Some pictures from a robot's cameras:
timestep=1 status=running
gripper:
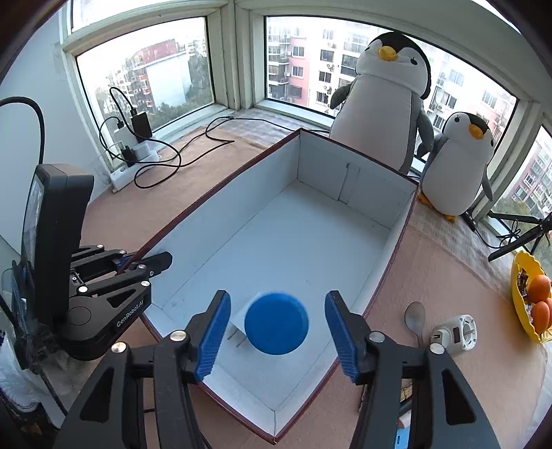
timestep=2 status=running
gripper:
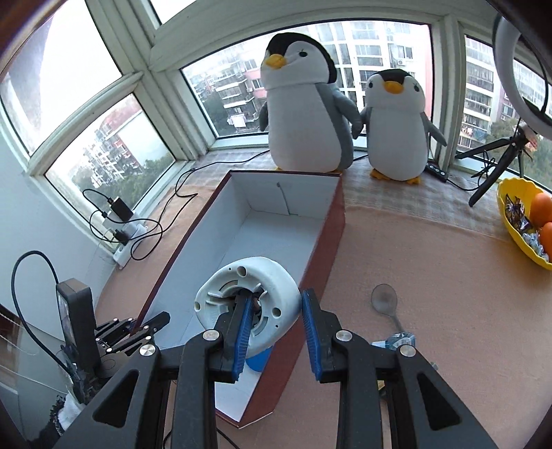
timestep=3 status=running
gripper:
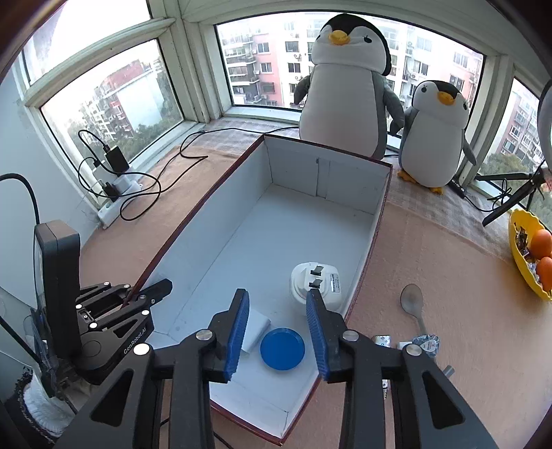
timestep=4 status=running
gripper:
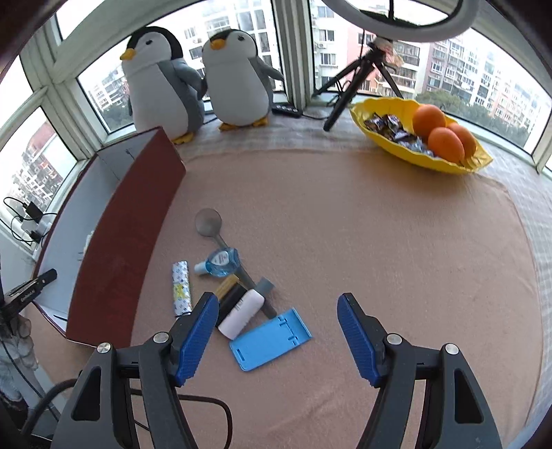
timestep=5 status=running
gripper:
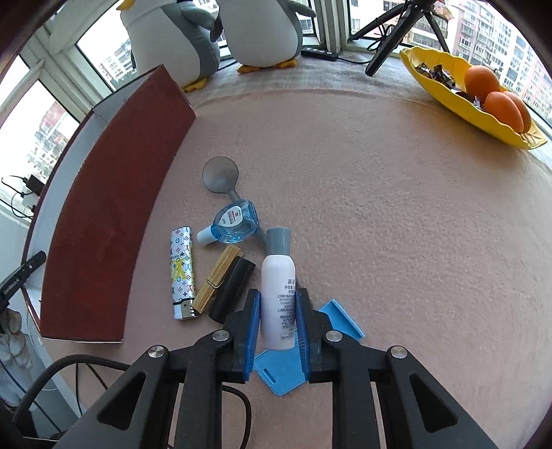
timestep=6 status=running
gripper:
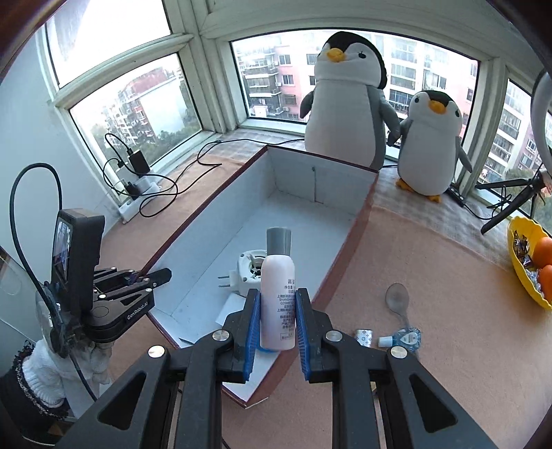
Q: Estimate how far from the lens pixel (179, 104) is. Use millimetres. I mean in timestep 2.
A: 500
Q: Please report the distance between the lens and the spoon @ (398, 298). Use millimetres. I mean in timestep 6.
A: 246
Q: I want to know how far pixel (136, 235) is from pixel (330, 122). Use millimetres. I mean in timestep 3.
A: 418
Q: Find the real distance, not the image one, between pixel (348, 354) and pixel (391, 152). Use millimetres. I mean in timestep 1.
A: 371
